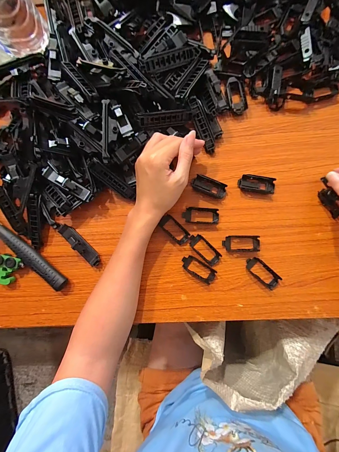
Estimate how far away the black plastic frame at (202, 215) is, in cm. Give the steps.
Endpoints: (181, 214), (219, 216)
Real span ≈ 5.4 cm
Apparent span = √((219 − 181)² + (216 − 214)²) = 38 px
Focal length ≈ 220 px
Distance = focal length × real span / apparent span = 220 × 5.4 / 38 = 31.3 cm
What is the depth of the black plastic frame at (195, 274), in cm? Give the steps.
Endpoints: (182, 259), (214, 279)
Real span ≈ 5.4 cm
Apparent span = √((214 − 182)² + (279 − 259)²) = 38 px
Distance = focal length × real span / apparent span = 220 × 5.4 / 38 = 31.3 cm
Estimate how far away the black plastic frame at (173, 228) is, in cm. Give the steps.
Endpoints: (161, 217), (186, 242)
Real span ≈ 5.1 cm
Apparent span = √((186 − 161)² + (242 − 217)²) = 35 px
Distance = focal length × real span / apparent span = 220 × 5.1 / 35 = 32.1 cm
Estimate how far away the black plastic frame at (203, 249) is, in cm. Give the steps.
Endpoints: (190, 236), (218, 262)
Real span ≈ 5.4 cm
Apparent span = √((218 − 190)² + (262 − 236)²) = 38 px
Distance = focal length × real span / apparent span = 220 × 5.4 / 38 = 31.3 cm
